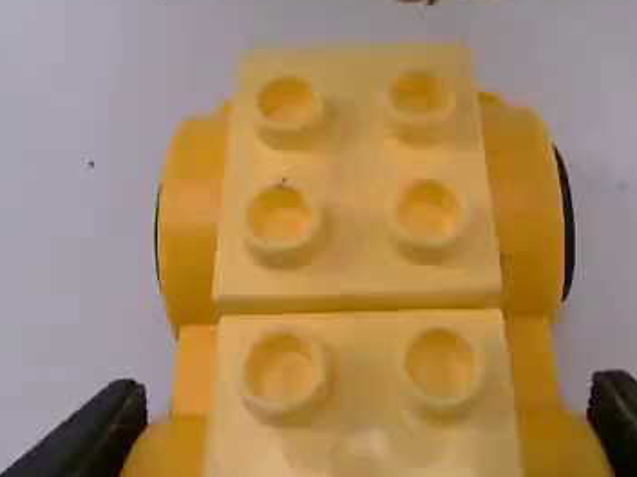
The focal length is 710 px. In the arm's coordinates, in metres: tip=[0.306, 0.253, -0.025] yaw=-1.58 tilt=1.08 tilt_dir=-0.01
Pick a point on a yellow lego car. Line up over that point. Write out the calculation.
Yellow lego car: pixel (353, 179)
Where the gripper would land: (376, 417)
Error right in the image ≈ -0.002 m
Error up in the image ≈ 0.022 m
Image right, in the arm's axes = (cos(yaw), sin(yaw)) = (cos(-1.58), sin(-1.58)) = (-0.009, -1.000)
Image up, in the arm's axes = (-sin(yaw), cos(yaw)) = (1.000, -0.009)
Move = error right × image right + error up × image up = -0.002 × (-0.009, -1.000) + 0.022 × (1.000, -0.009) = (0.022, 0.002) m
Goal = tip + move = (0.306, 0.253) + (0.022, 0.002) = (0.328, 0.255) m
Distance to move = √(0.022² + 0.002²) = 0.022 m
Lined up before the move (within 0.02 m)? 0.022 ≥ 0.02, so no
